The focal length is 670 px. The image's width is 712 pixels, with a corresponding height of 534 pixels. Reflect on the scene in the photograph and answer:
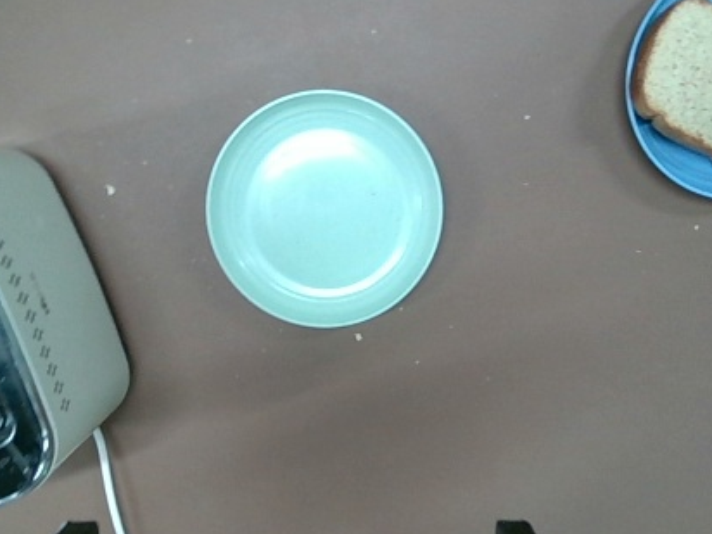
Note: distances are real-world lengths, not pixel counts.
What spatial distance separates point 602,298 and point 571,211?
83 mm

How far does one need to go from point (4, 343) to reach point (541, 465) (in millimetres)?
467

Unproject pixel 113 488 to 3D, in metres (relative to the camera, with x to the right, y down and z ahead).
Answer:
(-0.229, 0.208, 0.619)

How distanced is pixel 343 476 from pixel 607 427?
0.249 m

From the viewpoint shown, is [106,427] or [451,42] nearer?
[451,42]

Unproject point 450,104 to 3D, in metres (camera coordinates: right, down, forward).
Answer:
(0.080, -0.138, 0.575)

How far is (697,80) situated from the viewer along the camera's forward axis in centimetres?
53.7

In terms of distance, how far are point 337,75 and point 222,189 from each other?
13.8cm

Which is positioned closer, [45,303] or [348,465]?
[45,303]

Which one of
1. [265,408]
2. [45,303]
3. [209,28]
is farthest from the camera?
[265,408]

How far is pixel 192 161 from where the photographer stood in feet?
1.901

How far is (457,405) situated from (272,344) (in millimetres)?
178

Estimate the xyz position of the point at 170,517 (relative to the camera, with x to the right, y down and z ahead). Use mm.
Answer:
(-177, 238, 626)

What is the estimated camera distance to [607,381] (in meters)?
0.611

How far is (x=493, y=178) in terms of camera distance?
0.584 metres

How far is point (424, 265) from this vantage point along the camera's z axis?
22.57 inches

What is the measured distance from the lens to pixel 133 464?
61.8cm

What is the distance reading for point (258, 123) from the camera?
55.5 cm

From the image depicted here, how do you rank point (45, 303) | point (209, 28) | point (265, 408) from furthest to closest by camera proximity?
point (265, 408) > point (209, 28) > point (45, 303)

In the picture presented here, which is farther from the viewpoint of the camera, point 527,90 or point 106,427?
point 106,427

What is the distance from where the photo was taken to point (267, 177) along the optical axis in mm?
574

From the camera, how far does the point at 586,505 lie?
0.628 metres

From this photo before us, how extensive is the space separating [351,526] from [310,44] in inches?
17.31
